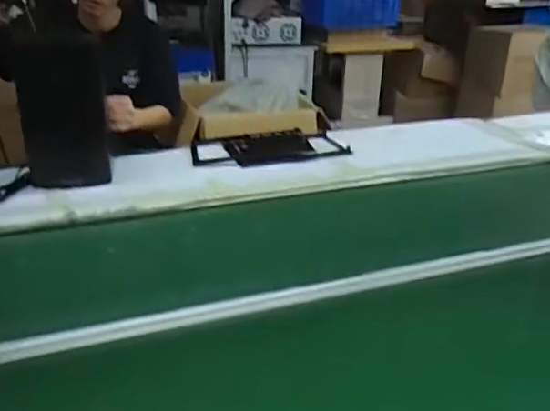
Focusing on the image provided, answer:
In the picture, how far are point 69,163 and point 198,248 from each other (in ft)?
1.326

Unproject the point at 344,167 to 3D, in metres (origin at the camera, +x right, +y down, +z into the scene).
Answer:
(0.194, -0.105, 1.578)

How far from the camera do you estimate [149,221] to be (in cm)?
124.1

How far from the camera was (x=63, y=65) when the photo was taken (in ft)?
4.135

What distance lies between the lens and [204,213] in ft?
4.330

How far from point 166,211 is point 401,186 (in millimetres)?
614

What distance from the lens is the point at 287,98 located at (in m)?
2.077

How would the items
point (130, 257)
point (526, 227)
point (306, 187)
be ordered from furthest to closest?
point (526, 227) > point (306, 187) > point (130, 257)

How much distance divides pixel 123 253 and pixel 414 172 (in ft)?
2.636

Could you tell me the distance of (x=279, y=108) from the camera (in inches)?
82.17

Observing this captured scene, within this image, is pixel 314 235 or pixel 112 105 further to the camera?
pixel 112 105

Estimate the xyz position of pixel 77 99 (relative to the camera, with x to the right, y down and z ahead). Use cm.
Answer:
(-44.9, -24.2, 129.2)

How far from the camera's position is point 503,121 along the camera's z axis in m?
2.150

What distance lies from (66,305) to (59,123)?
1.532ft

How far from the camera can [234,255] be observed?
47.79 inches

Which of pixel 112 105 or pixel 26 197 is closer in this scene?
pixel 26 197

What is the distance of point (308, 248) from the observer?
1.278 meters

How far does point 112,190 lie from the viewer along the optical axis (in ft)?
4.564

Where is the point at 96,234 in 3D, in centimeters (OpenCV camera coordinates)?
(-37.6, 6.0, 119.3)

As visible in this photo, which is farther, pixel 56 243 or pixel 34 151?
pixel 34 151

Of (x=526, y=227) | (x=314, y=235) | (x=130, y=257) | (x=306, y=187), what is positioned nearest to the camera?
(x=130, y=257)

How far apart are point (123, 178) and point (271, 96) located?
83.2cm

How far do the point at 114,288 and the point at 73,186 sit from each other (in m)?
0.388
